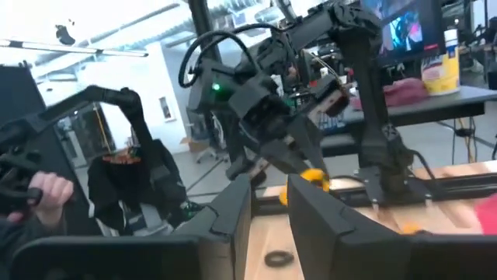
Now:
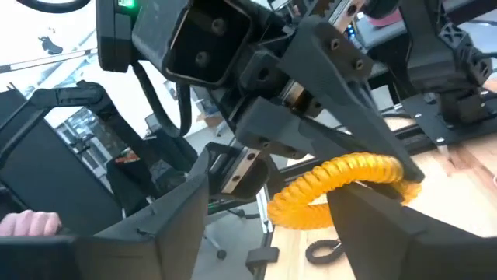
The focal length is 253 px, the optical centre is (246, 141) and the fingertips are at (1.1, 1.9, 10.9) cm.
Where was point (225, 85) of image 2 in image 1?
[259, 129]
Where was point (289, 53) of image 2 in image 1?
[293, 123]
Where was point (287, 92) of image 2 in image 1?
[286, 139]
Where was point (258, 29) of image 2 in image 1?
[279, 109]
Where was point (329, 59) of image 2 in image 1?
[308, 131]
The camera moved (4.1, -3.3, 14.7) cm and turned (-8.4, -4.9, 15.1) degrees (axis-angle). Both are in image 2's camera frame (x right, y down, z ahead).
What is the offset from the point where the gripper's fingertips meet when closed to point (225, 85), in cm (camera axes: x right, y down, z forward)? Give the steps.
Match in image 1: (259, 129)
Lens distortion: small
With the camera's turn undone = (259, 129) rotated by (8.4, 4.9, -15.1) degrees = (272, 85)
Parallax in x = 272 - 225 = 47 px
Pixels from centre = 272 - 246 = 26 px
Depth = (focal length * move right - pixels from centre * move ahead) / parallax = (253 * 4.1 - 26 * 14.7) / 47 = (1037.3 - 382.2) / 47 = 655.1 / 47 = 13.9 cm
Right of the camera = (x - centre x) * depth / focal length = (225 - 246) * 13.9 / 253 = -1.2 cm
Down from the camera = (y - centre y) * depth / focal length = (85 - 141) * 13.9 / 253 = -3.1 cm
From the fingertips = (right, down, depth) - fingertips = (-1.2, -3.1, 13.9) - (1.1, 1.9, 10.9) = (-2.3, -5.0, 3.0) cm
Between the fingers? no
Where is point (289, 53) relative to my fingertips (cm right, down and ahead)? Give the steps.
Match in image 1: (293, 123)
Lens distortion: small
With the camera's turn undone = (293, 123) rotated by (8.4, 4.9, -15.1) degrees = (305, 70)
Parallax in y = 70 - 53 = 17 px
Pixels from centre = 70 - 141 = -71 px
Depth = (focal length * move down - pixels from centre * move ahead) / parallax = (253 * (-3.3) - (-71) * 14.7) / 17 = (-834.9 - (-1043.7)) / 17 = 208.8 / 17 = 12.3 cm
Right of the camera = (x - centre x) * depth / focal length = (289 - 246) * 12.3 / 253 = 2.1 cm
Down from the camera = (y - centre y) * depth / focal length = (53 - 141) * 12.3 / 253 = -4.3 cm
From the fingertips = (right, down, depth) - fingertips = (2.1, -4.3, 12.3) - (1.1, 1.9, 10.9) = (1.0, -6.2, 1.4) cm
Between the fingers? no
